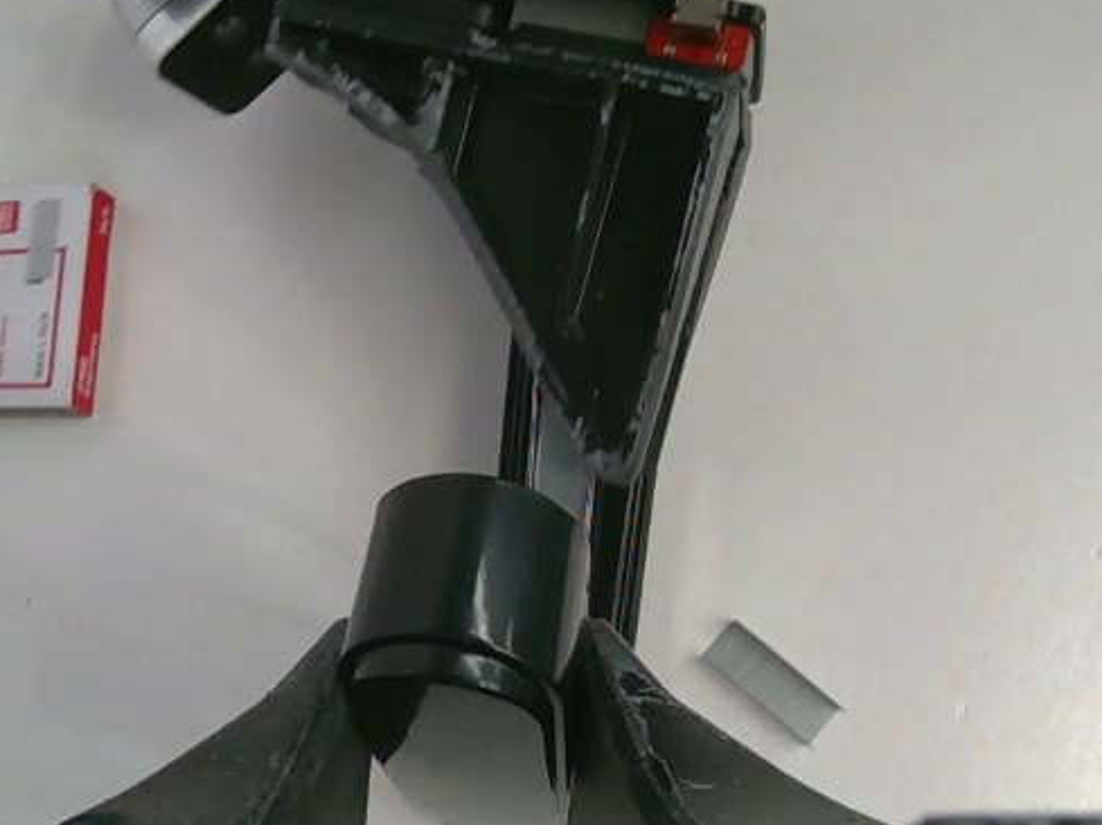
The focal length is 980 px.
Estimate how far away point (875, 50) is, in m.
0.267
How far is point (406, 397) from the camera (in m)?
0.274
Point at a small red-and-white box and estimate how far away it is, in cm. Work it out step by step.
Pixel: (43, 222)
Opposite edges: (23, 409), (46, 184)
Apparent size = sqrt((46 - 23)^2 + (409 - 184)^2) = 226 px
Actual size: about 6.8 cm
Distance = focal length * actual size / apparent size = 980 * 6.8 / 226 = 29.5 cm
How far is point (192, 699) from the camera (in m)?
0.272
